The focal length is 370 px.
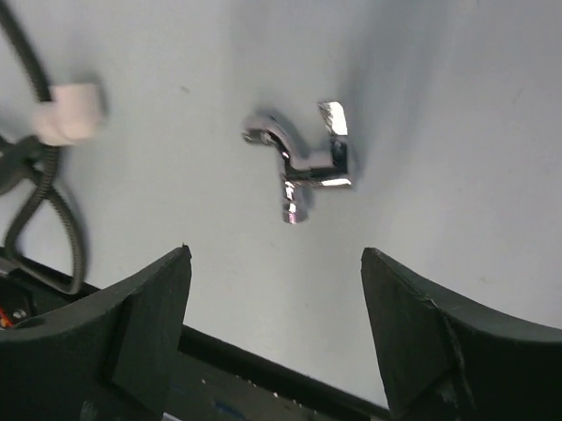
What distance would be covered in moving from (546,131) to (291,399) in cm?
32.9

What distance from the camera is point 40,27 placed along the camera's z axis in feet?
1.016

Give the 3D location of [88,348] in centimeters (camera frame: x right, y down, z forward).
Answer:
(-3.7, 2.7, 7.0)

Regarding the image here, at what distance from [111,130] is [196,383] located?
294 millimetres

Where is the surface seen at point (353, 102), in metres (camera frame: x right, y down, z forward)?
(0.048, -0.072, 0.245)

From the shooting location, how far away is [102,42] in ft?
0.966

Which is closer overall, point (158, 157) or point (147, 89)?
point (147, 89)

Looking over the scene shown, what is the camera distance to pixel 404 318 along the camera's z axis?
10.0 cm

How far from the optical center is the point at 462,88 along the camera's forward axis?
0.220 m

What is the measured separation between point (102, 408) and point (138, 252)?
0.320 metres

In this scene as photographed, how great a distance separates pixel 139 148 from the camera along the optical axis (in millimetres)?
323

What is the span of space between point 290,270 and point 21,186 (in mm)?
315

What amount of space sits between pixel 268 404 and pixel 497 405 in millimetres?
378

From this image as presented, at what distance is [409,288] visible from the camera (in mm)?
98

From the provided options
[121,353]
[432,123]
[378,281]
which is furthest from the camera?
[432,123]

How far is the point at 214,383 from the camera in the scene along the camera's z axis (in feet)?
1.350

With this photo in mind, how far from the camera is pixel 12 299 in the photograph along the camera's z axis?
48.2cm

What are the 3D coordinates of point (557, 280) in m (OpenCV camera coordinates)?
(0.186, 0.047, 0.244)

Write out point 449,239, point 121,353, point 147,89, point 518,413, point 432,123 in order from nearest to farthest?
point 518,413, point 121,353, point 432,123, point 449,239, point 147,89

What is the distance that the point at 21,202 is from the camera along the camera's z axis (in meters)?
0.410

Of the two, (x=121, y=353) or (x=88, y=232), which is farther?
(x=88, y=232)

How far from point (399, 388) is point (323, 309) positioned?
222 millimetres

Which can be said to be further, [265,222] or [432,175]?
[265,222]
